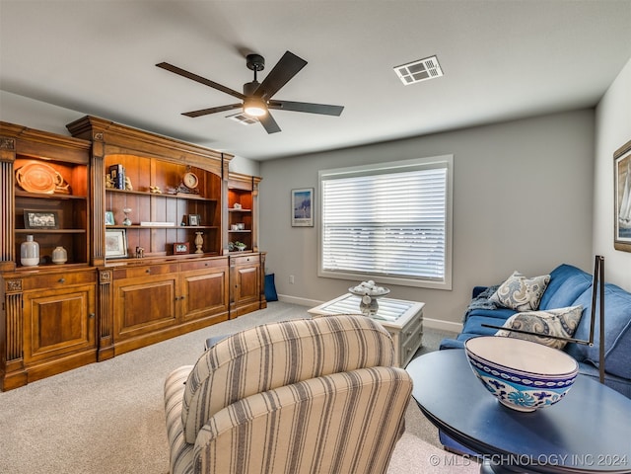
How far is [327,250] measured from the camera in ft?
15.9

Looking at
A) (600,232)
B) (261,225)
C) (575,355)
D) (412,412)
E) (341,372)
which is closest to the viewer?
(341,372)

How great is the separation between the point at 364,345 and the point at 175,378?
104cm

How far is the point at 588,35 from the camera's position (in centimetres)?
190

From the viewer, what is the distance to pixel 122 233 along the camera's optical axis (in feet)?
11.9

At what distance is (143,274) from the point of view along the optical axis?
329cm

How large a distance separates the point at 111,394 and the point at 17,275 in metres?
1.21

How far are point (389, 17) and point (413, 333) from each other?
2.53m

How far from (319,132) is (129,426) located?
3386 millimetres

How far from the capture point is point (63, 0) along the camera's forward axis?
1643mm

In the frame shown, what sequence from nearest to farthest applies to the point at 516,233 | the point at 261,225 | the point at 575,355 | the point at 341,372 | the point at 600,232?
the point at 341,372 → the point at 575,355 → the point at 600,232 → the point at 516,233 → the point at 261,225

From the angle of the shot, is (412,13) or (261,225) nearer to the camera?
(412,13)

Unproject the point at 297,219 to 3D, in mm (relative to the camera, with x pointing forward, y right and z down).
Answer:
(5113, -304, -287)

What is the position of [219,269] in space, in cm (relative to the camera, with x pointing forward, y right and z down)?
(415, -130, 43)

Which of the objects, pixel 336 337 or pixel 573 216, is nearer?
pixel 336 337

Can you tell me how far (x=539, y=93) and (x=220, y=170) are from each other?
3639mm

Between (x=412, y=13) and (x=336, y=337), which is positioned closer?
(x=336, y=337)

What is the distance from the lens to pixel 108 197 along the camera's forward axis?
3.55m

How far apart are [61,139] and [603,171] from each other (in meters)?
4.87

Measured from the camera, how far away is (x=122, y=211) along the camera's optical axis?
12.0 feet

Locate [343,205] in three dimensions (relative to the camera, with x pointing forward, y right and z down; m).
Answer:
(4.68, 0.43, -0.47)

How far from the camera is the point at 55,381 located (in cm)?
256

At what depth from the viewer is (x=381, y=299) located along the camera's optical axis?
11.2ft
